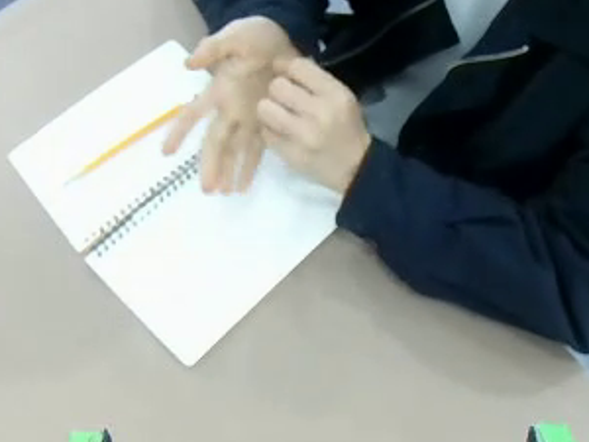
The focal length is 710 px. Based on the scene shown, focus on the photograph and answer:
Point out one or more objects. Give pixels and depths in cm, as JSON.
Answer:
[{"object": "notebook", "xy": [201, 256], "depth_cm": 63.3}]

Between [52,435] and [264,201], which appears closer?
[52,435]

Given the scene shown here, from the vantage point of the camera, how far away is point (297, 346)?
1.961ft

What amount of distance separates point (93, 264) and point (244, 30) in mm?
245

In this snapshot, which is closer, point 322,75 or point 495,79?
point 322,75

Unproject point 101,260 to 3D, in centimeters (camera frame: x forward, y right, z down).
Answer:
(63.3, -17.6, 3.4)

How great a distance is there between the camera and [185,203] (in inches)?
25.79

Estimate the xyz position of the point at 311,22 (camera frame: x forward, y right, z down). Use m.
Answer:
(0.686, 0.013, -0.195)

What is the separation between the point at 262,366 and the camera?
591mm

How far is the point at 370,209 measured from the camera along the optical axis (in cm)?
57.3

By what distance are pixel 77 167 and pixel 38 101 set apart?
10.0 cm

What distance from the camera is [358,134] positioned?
1.873ft

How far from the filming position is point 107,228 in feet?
2.117

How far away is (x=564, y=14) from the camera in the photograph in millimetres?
533

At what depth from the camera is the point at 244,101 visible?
1.989ft

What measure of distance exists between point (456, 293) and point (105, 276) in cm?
30.8

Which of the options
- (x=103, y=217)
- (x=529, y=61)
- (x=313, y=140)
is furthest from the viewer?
(x=103, y=217)

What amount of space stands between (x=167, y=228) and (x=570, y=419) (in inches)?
15.55
